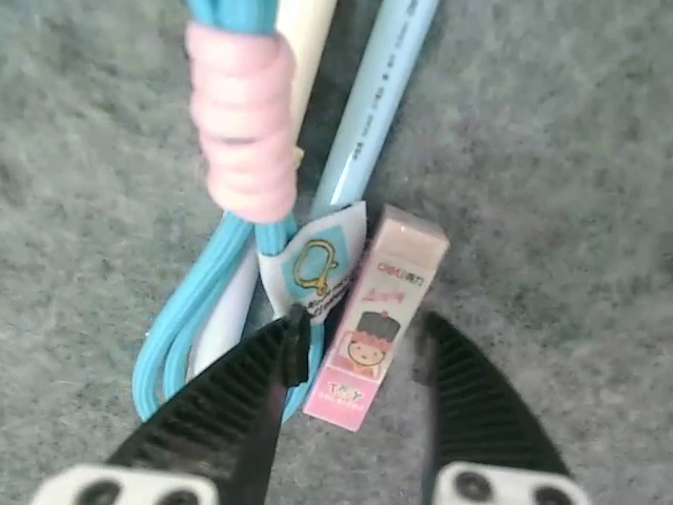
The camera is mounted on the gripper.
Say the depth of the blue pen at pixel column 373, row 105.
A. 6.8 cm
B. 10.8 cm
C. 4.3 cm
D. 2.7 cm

B

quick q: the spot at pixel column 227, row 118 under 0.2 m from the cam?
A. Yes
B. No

A

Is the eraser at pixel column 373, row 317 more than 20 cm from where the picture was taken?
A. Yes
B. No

B

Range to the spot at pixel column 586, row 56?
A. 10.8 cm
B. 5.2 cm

A

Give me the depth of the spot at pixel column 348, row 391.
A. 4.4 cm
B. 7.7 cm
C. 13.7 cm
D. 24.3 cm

C

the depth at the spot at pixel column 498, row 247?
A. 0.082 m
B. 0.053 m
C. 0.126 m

C

